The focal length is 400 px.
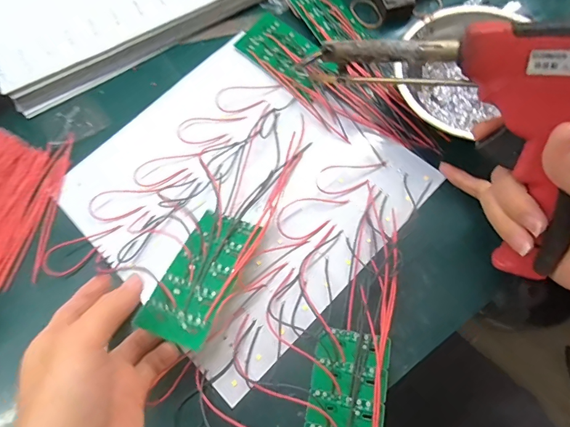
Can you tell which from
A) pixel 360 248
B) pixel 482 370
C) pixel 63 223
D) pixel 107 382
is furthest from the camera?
pixel 482 370

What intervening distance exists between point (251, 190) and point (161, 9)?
209 mm

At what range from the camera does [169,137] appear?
0.347 meters

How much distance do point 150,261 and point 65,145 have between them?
13.9 cm

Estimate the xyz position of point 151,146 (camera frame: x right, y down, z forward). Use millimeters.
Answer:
(-114, -57, 345)

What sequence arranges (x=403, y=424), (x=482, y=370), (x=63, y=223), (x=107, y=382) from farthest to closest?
1. (x=482, y=370)
2. (x=403, y=424)
3. (x=63, y=223)
4. (x=107, y=382)

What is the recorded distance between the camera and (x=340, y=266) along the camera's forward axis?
29.4 centimetres

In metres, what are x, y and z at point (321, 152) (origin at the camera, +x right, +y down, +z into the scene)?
(0.031, -0.051, 0.335)

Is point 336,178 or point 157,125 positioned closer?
point 336,178

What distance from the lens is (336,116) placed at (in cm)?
33.7

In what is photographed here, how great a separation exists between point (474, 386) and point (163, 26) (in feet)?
1.567

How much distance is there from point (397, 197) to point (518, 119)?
103mm

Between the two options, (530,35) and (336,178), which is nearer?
(530,35)

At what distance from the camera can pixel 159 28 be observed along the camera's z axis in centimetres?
38.4

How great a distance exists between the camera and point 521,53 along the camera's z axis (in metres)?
0.210

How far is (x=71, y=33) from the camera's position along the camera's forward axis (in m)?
0.378

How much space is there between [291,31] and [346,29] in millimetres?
50

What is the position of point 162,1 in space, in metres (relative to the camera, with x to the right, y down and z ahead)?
(-0.117, -0.204, 0.387)

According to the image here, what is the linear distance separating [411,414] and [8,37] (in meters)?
0.523

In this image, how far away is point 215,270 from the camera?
278 millimetres

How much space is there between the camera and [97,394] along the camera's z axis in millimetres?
192

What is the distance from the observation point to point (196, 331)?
0.250m

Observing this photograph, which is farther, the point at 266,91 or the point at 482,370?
the point at 482,370
